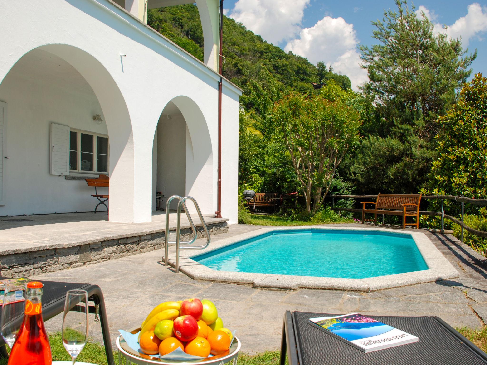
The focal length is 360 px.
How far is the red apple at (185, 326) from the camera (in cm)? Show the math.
Endpoints: (185, 315), (185, 341)
Physical size ~ 9.1 cm
Apparent size = 341 - 315 = 26 px
Distance from the camera = focal length * physical size / apparent size = 360 * 9.1 / 26 = 126.0 cm
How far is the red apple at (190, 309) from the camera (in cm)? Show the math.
Endpoints: (180, 309), (203, 309)
Physical size ~ 8.3 cm
Apparent size = 203 - 180 = 23 px
Distance from the camera = focal length * physical size / apparent size = 360 * 8.3 / 23 = 129.9 cm
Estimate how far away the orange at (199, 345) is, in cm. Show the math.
Endpoints: (185, 347), (210, 347)
Physical size ~ 8.6 cm
Apparent size = 210 - 185 = 25 px
Distance from the camera = focal length * physical size / apparent size = 360 * 8.6 / 25 = 123.8 cm
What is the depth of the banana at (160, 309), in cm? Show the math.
Endpoints: (141, 323), (180, 304)
Physical size ~ 16.5 cm
Apparent size = sqrt((180 - 141)**2 + (323 - 304)**2) = 43 px
Distance from the camera = focal length * physical size / apparent size = 360 * 16.5 / 43 = 138.1 cm
